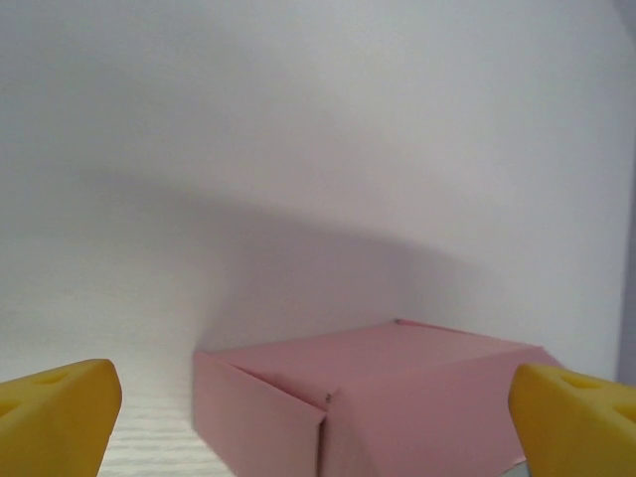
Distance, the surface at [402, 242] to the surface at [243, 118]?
5.8 inches
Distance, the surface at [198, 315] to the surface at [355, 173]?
5.3 inches
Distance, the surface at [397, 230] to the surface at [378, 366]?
5.8 inches
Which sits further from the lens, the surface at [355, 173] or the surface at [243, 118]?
the surface at [355, 173]
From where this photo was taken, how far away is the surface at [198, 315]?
7.7 inches
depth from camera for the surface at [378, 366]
6.0 inches
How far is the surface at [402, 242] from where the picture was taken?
11.3 inches
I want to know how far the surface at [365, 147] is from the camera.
10.4 inches
